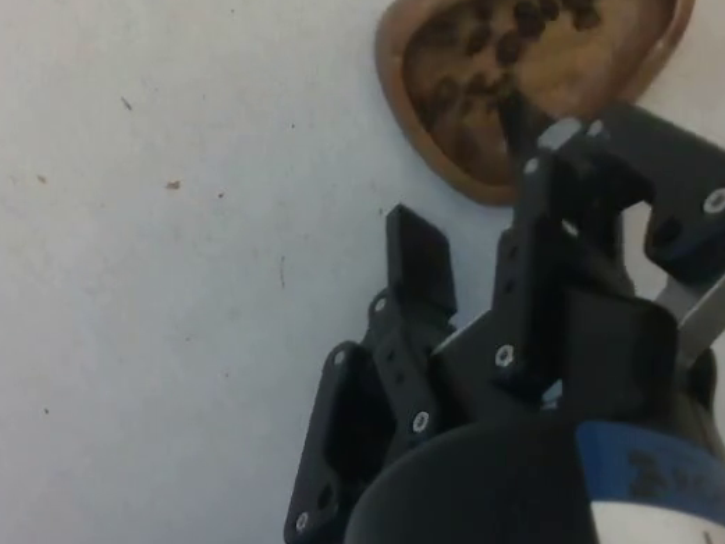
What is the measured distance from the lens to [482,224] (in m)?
0.31

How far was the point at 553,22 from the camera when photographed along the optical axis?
0.846 ft

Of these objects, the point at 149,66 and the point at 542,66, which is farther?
the point at 149,66

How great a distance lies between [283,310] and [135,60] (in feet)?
0.36

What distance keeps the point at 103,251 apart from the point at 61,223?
1.9 centimetres

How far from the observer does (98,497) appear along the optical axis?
406 mm

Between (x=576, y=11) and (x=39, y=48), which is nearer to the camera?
(x=576, y=11)

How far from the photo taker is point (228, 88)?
0.30 meters

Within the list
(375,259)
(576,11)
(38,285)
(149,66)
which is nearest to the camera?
(576,11)

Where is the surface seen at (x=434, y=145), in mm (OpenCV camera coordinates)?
(24, -42, 280)

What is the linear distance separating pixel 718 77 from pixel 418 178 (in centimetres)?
10.2

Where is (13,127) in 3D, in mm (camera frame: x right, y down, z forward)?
(-129, -53, 318)

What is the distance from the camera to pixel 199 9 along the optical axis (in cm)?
28.7

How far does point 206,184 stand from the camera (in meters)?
0.32

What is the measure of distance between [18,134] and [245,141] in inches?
3.39

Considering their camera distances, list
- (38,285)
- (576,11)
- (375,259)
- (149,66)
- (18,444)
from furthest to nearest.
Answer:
(18,444)
(38,285)
(375,259)
(149,66)
(576,11)

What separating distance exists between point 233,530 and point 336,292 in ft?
0.48

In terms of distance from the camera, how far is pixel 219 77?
297mm

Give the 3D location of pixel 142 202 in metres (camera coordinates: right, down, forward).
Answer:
(-0.084, -0.026, 0.325)

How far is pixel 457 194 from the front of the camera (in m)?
0.30

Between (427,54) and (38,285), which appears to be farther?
(38,285)

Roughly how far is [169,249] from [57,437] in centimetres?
12.1

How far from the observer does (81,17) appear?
0.29 meters
